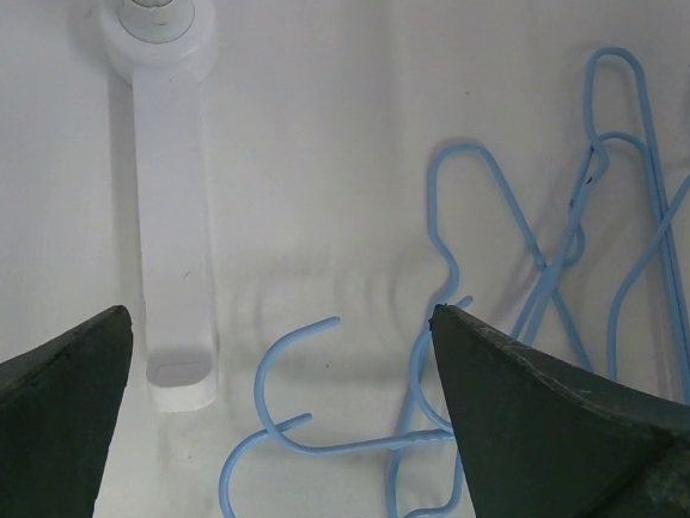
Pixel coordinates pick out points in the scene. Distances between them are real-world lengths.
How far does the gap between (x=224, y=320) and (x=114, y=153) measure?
0.102 m

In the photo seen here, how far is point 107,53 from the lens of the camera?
24.5 centimetres

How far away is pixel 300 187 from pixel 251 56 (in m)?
0.078

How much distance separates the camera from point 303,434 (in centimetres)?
23.8

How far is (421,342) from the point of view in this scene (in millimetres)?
256

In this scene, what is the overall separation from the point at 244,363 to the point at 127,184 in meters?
0.106

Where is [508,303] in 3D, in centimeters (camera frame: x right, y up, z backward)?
(8.1, -2.2, -26.7)

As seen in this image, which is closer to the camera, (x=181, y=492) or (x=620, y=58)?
(x=181, y=492)

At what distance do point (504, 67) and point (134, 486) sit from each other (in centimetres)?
28.5

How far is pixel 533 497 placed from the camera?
0.309ft

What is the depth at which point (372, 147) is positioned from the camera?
0.271m

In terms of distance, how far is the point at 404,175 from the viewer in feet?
0.890

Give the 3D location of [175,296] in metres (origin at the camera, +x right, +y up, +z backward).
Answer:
(-0.075, -0.016, -0.221)

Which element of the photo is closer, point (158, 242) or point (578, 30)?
point (158, 242)

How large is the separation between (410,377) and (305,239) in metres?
0.084

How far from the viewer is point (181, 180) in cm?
23.1

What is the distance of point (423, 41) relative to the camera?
0.947ft

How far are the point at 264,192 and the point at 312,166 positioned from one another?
28 millimetres

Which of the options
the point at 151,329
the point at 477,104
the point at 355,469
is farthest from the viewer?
the point at 477,104

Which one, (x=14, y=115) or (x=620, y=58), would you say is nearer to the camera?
(x=14, y=115)

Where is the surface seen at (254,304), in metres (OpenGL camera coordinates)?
(-0.044, -0.022, -0.246)

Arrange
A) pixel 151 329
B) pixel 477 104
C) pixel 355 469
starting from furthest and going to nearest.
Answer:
pixel 477 104 > pixel 355 469 > pixel 151 329

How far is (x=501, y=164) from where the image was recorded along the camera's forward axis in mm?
281
